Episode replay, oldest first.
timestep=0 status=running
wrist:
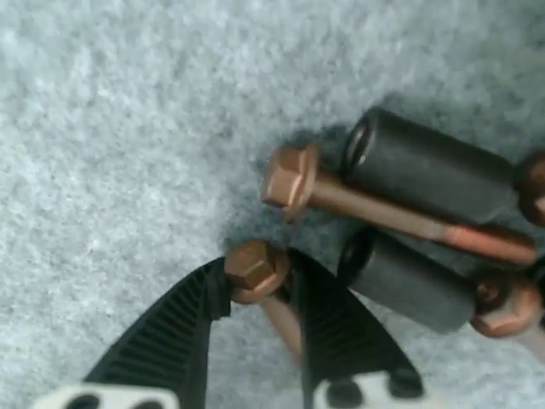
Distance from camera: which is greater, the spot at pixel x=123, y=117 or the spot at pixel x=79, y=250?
spot at pixel x=79, y=250
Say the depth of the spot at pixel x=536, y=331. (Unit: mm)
105
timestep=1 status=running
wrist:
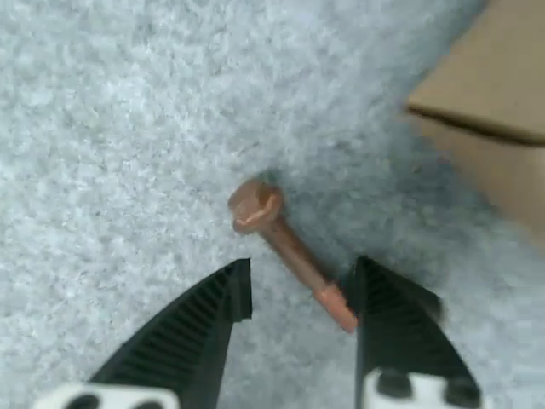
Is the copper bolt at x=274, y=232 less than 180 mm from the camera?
yes
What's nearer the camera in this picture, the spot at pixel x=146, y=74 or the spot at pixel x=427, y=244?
spot at pixel x=146, y=74
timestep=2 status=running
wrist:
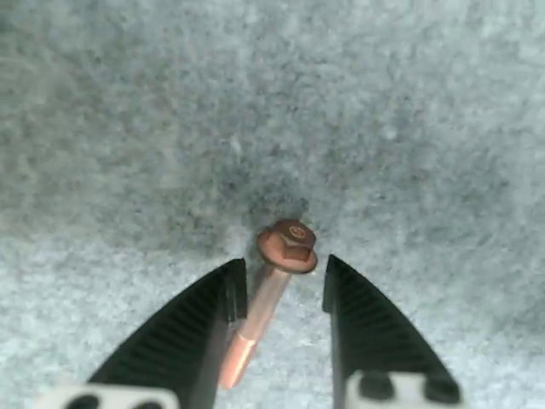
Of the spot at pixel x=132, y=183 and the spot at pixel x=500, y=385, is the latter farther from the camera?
yes
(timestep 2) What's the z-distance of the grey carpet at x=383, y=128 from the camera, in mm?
122
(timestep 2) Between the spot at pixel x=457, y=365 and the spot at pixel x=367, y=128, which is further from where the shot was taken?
spot at pixel x=457, y=365
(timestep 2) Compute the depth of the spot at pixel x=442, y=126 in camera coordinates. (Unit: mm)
125
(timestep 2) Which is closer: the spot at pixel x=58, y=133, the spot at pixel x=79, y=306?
spot at pixel x=58, y=133
